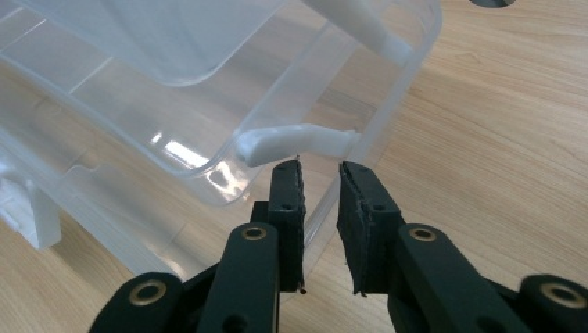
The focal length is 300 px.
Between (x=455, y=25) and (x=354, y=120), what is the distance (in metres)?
0.152

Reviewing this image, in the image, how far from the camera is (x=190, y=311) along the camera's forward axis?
6.2 cm

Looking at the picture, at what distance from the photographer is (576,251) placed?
18.3cm

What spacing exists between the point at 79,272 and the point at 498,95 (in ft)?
1.132

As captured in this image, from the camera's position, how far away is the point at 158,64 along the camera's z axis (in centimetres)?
28.7

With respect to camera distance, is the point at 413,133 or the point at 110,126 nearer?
the point at 413,133

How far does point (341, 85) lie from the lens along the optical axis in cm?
26.1

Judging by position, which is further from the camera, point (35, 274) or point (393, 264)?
point (35, 274)

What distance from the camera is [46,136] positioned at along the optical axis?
26.7 centimetres

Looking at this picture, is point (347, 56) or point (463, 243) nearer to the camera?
point (463, 243)

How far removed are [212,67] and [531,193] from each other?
0.899ft

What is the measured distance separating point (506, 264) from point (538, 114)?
4.96 inches

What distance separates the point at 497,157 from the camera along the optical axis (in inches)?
8.56

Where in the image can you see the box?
[387,104]

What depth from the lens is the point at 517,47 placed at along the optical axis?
0.265 meters

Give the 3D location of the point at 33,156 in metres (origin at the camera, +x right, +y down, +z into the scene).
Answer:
(-0.222, -0.010, 0.256)

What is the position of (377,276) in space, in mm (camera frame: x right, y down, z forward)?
(22, 28, 78)

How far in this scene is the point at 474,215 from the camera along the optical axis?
19.9 cm
